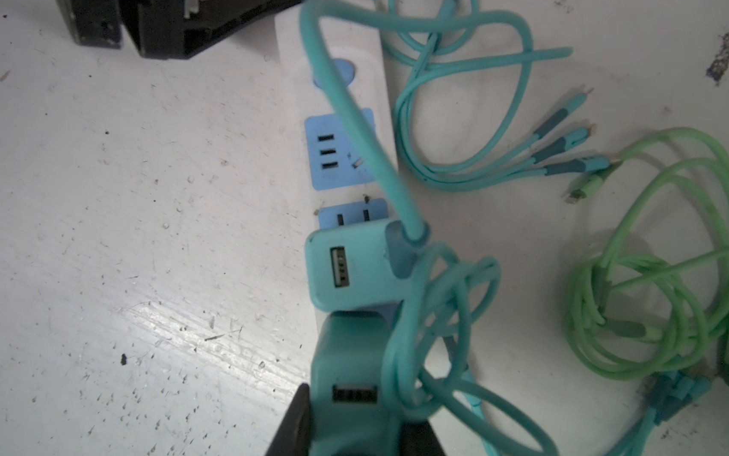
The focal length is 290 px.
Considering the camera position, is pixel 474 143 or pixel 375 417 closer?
pixel 375 417

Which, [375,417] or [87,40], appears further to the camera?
[87,40]

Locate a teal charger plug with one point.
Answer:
[347,367]

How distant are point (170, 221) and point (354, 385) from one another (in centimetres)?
15.0

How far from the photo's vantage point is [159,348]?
162 millimetres

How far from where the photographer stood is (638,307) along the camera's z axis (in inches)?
6.88

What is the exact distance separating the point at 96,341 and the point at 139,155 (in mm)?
104

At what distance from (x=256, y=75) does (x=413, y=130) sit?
0.317ft

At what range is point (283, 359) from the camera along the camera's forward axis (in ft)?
0.541

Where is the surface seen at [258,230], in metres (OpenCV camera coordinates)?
(-0.062, 0.002, 0.165)

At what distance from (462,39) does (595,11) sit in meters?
0.080

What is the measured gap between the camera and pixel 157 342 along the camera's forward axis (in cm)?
16.2

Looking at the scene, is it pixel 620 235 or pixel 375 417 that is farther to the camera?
pixel 620 235

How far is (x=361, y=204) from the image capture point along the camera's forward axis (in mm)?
137

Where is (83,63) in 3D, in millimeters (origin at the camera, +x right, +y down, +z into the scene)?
(-165, -90, 164)

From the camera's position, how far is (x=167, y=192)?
0.164 metres

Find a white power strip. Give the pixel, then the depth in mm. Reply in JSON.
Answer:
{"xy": [365, 90], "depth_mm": 140}

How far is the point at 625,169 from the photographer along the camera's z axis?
0.577 feet

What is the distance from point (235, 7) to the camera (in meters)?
0.124
